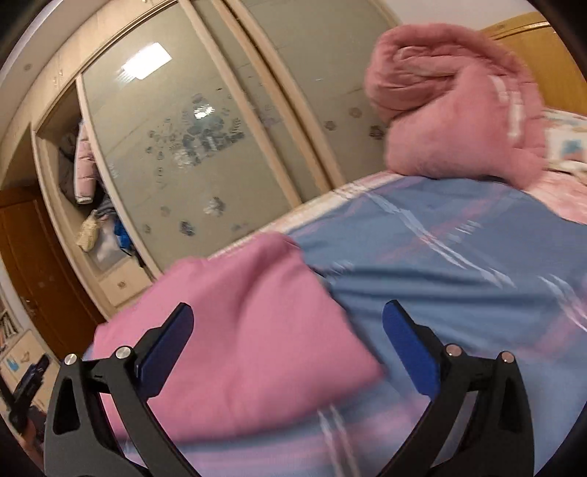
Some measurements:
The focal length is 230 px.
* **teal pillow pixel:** No teal pillow in view
* **rolled pink quilt pixel:** (454, 110)
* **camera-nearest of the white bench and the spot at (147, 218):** No white bench in this image
* **pink garment (x, y):** (235, 323)
